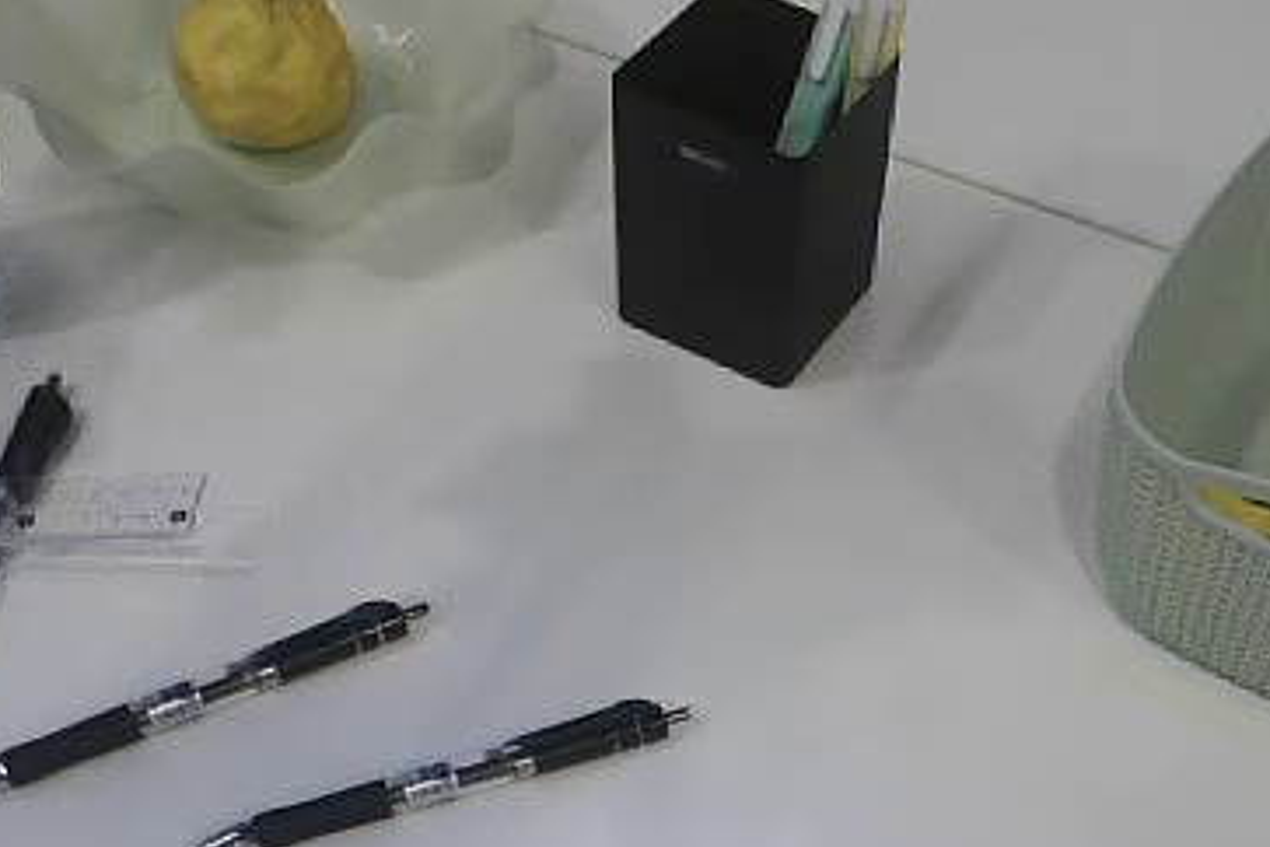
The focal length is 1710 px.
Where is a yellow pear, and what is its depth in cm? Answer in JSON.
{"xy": [257, 43], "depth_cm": 64.9}
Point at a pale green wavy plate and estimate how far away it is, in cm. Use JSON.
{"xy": [449, 15], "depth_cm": 72.4}
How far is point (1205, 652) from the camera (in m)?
0.551
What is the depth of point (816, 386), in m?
0.632
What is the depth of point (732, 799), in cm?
52.0
